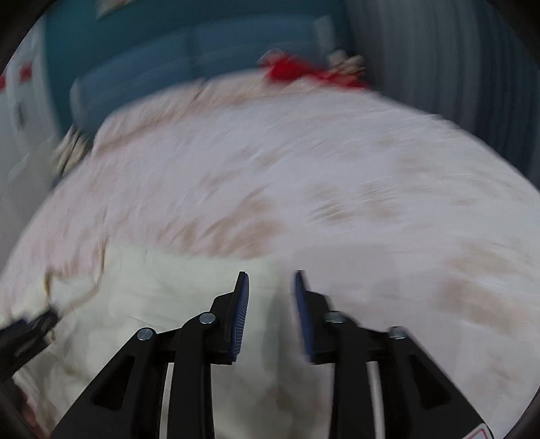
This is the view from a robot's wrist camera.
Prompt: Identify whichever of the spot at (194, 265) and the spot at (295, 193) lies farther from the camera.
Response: spot at (295, 193)

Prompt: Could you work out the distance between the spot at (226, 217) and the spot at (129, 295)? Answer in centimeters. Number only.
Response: 14.2

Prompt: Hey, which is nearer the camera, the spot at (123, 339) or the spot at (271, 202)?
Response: spot at (123, 339)

